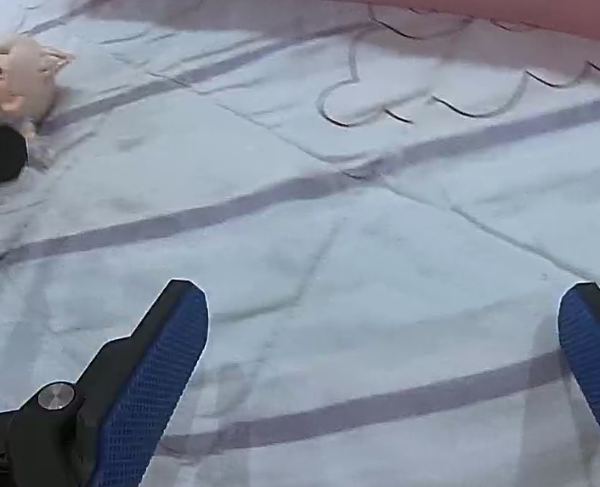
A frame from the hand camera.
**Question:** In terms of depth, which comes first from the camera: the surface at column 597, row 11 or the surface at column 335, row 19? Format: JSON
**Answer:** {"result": "surface at column 597, row 11"}

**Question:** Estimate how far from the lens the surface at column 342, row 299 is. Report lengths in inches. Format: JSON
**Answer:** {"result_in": 5.4}

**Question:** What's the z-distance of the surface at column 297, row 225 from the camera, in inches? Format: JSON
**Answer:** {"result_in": 5.9}

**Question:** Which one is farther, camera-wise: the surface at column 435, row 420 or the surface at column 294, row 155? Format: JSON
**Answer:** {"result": "surface at column 294, row 155"}

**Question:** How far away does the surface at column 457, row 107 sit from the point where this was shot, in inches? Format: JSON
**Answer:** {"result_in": 5.9}

